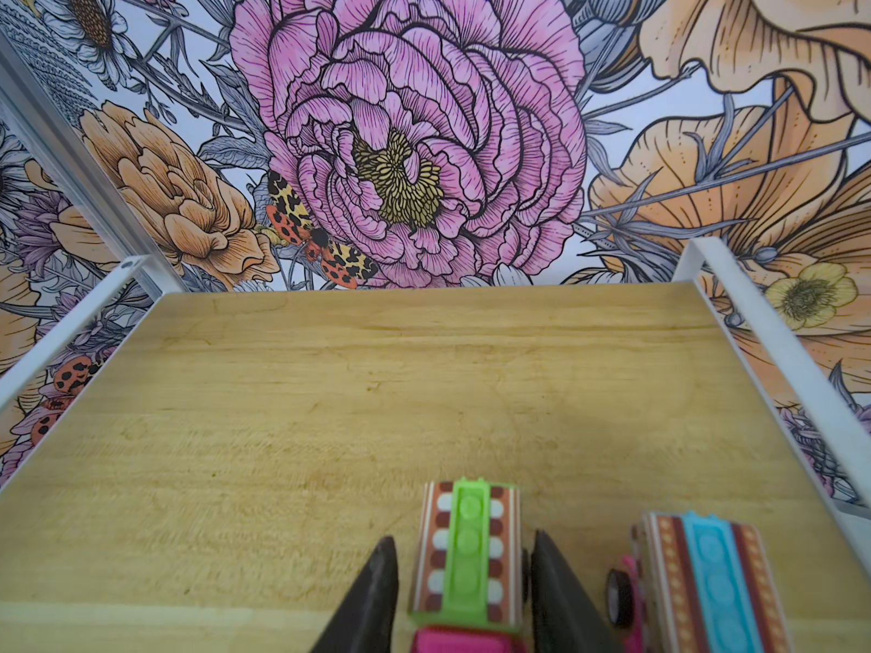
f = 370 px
1. To wedge a folded napkin into the gap between the green-topped truck at [468, 525] and the blue-topped truck at [709, 577], which side of the blue-topped truck at [709, 577] should it go against, from the camera's view: left or right?
Left
2. From the camera's view, which way should the green-topped truck at [468, 525] not be slid if it is meant to get closer to the blue-topped truck at [709, 577] sideways: right or left?
Left
